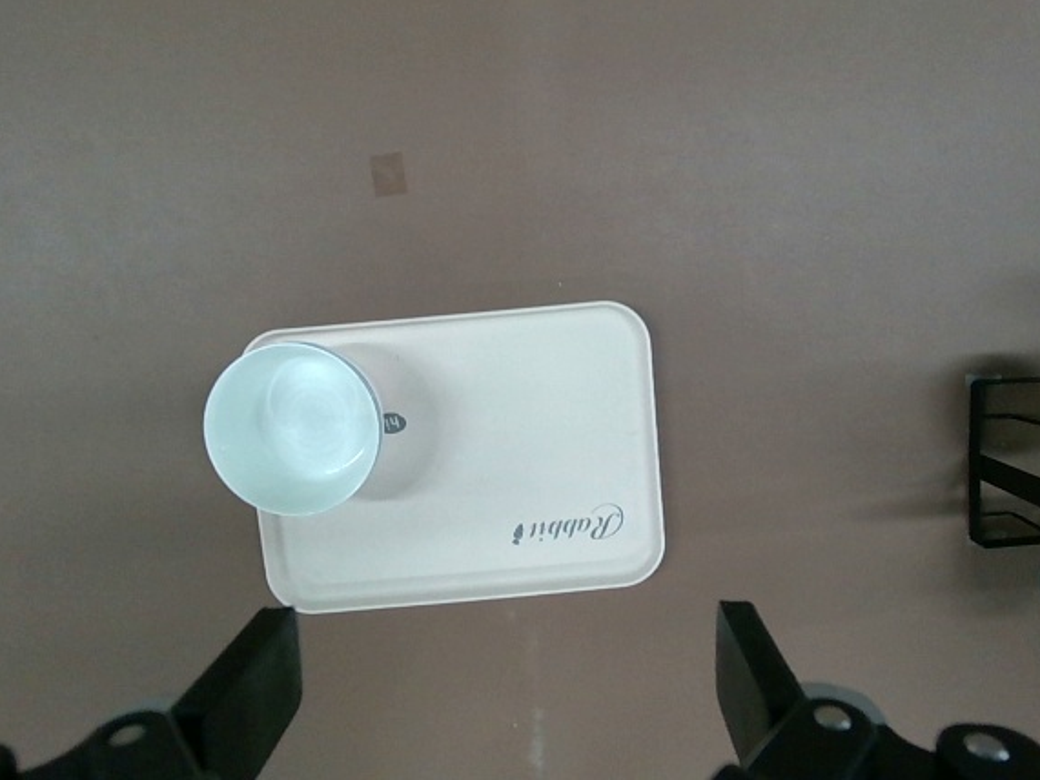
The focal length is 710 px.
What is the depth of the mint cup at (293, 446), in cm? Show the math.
Physical size ~ 11.9 cm
Edges: (293, 343), (293, 514)
Apparent size = 514 - 343 = 171 px
Distance from the camera = focal length * physical size / apparent size = 710 * 11.9 / 171 = 49.4 cm
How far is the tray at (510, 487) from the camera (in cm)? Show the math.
Physical size ~ 22.2 cm
Edges: (444, 317), (469, 600)
Apparent size = sqrt((469 - 444)**2 + (600 - 317)**2) = 284 px
Distance from the camera = focal length * physical size / apparent size = 710 * 22.2 / 284 = 55.5 cm
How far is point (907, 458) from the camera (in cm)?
54.6
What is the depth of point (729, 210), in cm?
52.3
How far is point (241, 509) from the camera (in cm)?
54.4
